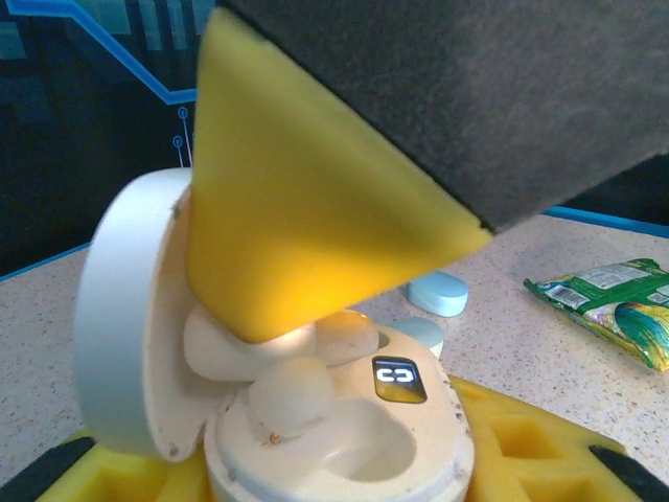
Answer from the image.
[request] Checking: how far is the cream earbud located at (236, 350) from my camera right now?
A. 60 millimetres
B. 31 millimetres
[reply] A. 60 millimetres
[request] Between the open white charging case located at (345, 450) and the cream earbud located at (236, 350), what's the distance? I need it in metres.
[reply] 0.024 metres
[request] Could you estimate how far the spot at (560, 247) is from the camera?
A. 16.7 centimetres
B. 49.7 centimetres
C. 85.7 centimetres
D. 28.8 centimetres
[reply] B. 49.7 centimetres
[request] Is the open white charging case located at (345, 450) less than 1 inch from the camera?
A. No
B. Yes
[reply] A. No
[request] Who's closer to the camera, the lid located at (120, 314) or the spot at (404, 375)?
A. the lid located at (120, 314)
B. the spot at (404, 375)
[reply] A. the lid located at (120, 314)
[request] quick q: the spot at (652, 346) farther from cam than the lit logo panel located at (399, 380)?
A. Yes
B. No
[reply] A. Yes
